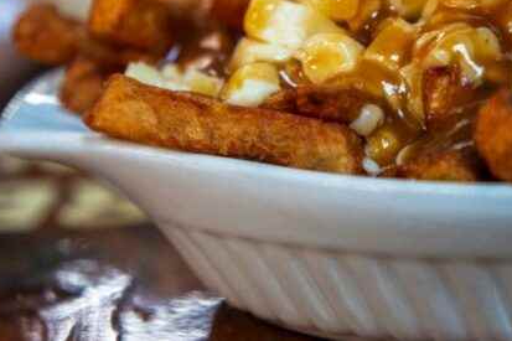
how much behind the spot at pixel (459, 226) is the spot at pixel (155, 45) Behind the spot at pixel (459, 226), at a greater camera distance, sits the spot at pixel (155, 45), by 9.1 cm.
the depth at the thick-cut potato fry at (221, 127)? The thick-cut potato fry at (221, 127) has a depth from the camera of 45.5 cm.
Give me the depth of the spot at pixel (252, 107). From the viewpoint of this photo, the spot at pixel (252, 107) is 46.1 cm away.
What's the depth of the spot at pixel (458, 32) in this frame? The distance from the camera to the spot at pixel (458, 32) is 45.3 cm.
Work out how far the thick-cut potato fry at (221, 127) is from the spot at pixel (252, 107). The 3D distance between the thick-cut potato fry at (221, 127) and the spot at pixel (252, 107) comes to 1.0 cm.
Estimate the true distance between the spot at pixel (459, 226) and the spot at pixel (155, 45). The segment joining the spot at pixel (459, 226) and the spot at pixel (155, 45) has a length of 12.3 cm.
